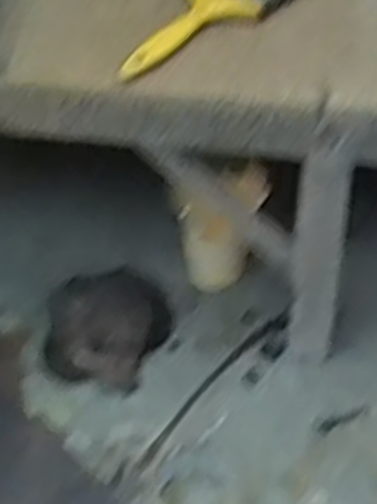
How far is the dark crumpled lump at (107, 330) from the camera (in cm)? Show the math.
Opposite edges: (47, 329), (172, 329)
Actual size ≈ 13.8 cm
Size in pixels = 172 − 47 = 125 px
Focal length ≈ 950 px
Distance from the camera = focal length × actual size / size in pixels = 950 × 13.8 / 125 = 104.9 cm
